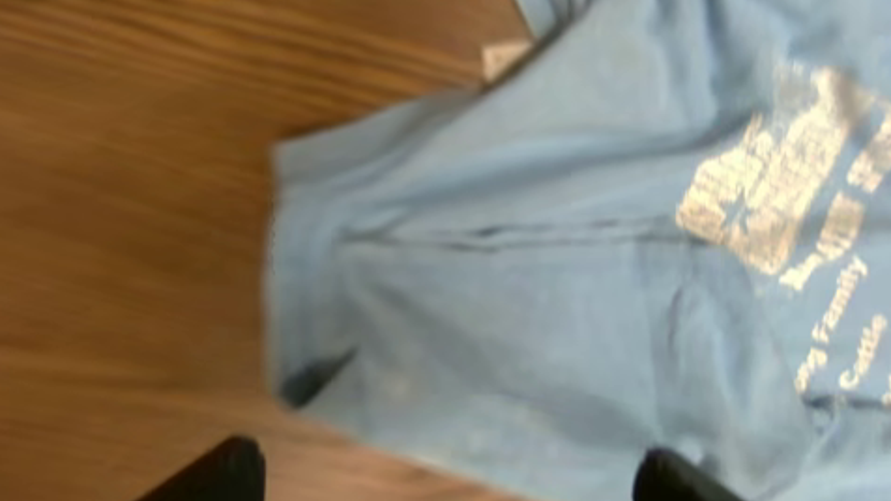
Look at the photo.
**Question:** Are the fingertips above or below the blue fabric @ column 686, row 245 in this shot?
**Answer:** Below

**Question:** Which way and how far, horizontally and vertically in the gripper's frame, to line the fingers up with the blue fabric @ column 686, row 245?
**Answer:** Right: 98 mm, then down: 37 mm

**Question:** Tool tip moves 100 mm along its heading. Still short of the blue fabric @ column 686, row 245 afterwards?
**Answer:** Yep

